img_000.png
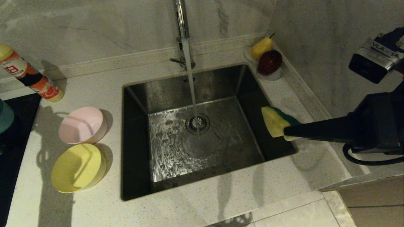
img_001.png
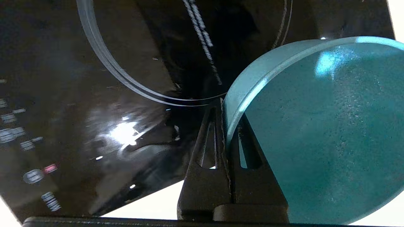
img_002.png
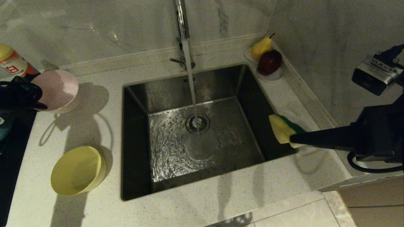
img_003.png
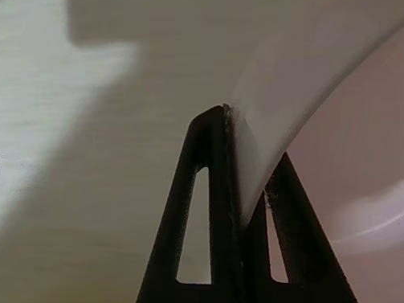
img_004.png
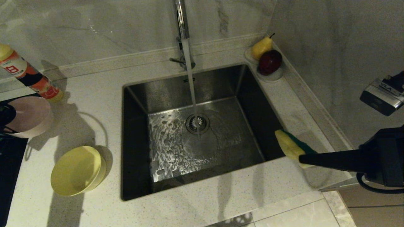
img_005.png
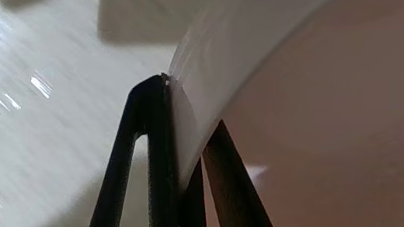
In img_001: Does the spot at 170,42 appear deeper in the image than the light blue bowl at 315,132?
Yes

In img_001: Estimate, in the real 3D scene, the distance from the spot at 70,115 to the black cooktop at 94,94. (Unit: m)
~0.033 m

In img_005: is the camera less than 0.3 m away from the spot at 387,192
Yes

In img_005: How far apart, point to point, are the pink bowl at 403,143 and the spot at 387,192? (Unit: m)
~0.018 m

